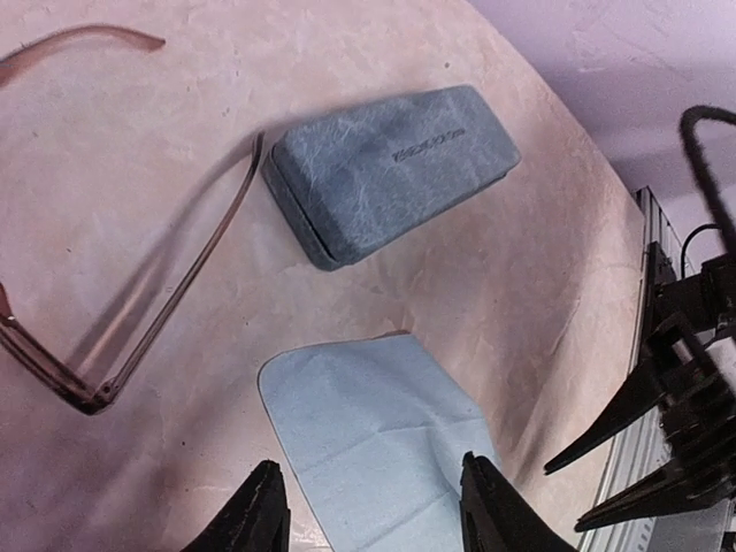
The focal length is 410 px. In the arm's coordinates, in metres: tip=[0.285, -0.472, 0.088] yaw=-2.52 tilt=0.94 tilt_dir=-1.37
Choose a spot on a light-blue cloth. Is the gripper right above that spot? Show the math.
Light-blue cloth: at (376, 428)
Where the gripper would land: (284, 457)
Gap right in the picture: about 0.045 m
Gap up in the picture: about 0.013 m
Picture right, in the arm's axes = (cos(yaw), sin(yaw)) = (cos(-2.52), sin(-2.52)) = (-0.813, -0.582)
Picture up, in the arm's axes = (-sin(yaw), cos(yaw)) = (0.582, -0.813)
Move = gap right * picture right + gap up * picture up = 0.045 * (-0.813, -0.582) + 0.013 * (0.582, -0.813) = (-0.029, -0.037) m
Goal = tip + move = (0.285, -0.472) + (-0.029, -0.037) = (0.256, -0.509) m
Length of the move = sqrt((-0.029)^2 + (-0.037)^2) = 0.047 m
Lined up (within 0.02 m)? 0.047 >= 0.02, so no
